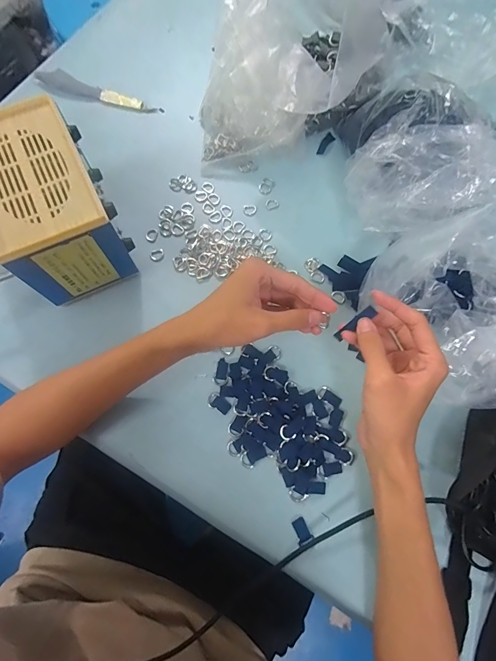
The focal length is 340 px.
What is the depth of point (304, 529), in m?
0.36
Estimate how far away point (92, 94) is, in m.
0.52
